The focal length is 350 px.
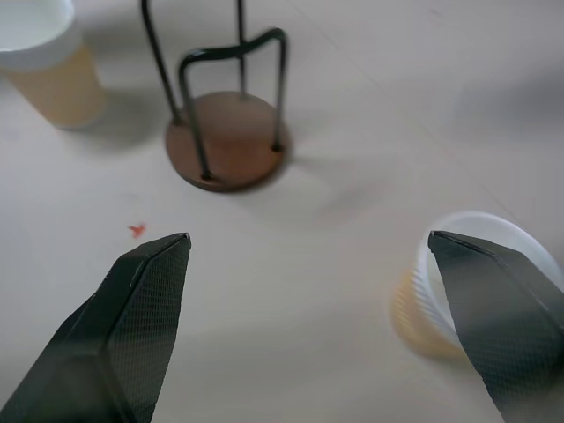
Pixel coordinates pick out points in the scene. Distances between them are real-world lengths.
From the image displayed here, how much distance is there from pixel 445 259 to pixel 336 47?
1.074 feet

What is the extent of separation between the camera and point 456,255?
88 millimetres

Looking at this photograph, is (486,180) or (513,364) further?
(486,180)

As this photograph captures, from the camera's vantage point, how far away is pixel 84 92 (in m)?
0.277

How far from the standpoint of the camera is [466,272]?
3.30 inches

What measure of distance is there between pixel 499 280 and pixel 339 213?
200 mm

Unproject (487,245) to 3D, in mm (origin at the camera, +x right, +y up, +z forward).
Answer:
(49, -8, 81)

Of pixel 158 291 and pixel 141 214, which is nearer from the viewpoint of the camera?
pixel 158 291

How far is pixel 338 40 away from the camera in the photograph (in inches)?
14.50

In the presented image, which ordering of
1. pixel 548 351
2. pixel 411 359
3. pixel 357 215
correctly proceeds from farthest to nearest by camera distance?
1. pixel 357 215
2. pixel 411 359
3. pixel 548 351

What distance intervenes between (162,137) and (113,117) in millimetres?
51

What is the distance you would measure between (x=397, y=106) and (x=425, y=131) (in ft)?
0.119

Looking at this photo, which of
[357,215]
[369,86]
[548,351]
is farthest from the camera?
[369,86]

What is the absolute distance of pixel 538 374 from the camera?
2.46 inches

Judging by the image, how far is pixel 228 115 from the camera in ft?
1.002

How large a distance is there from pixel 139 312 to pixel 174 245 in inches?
0.98

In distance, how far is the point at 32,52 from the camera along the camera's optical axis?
232mm

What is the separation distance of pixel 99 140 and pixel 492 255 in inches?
11.94

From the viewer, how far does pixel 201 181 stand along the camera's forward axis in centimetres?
27.1

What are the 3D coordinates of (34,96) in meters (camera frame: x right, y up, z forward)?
(-0.184, 0.088, 0.261)

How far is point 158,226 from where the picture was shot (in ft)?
0.848

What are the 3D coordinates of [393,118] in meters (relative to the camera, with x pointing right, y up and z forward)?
(0.107, 0.087, 0.322)

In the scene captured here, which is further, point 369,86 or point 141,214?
point 369,86
